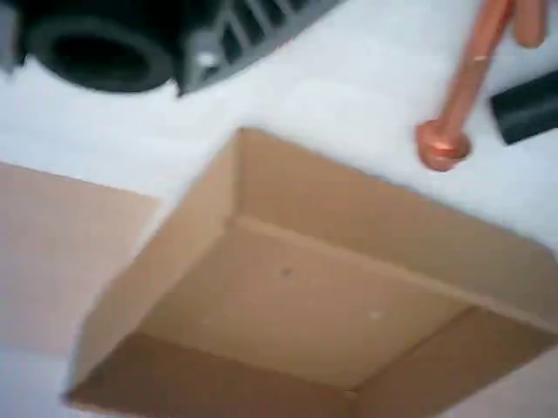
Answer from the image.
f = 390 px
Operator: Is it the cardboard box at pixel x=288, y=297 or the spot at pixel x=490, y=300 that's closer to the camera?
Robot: The nearer one is the spot at pixel x=490, y=300.
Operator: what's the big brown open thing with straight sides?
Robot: an open cardboard box
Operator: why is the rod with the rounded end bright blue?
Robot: it's not blue, it's copper-coloured
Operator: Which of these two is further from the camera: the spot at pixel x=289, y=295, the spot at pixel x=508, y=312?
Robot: The spot at pixel x=289, y=295 is further.
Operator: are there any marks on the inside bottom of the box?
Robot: yeah, there's a small dark spot and a small pale spot on it.
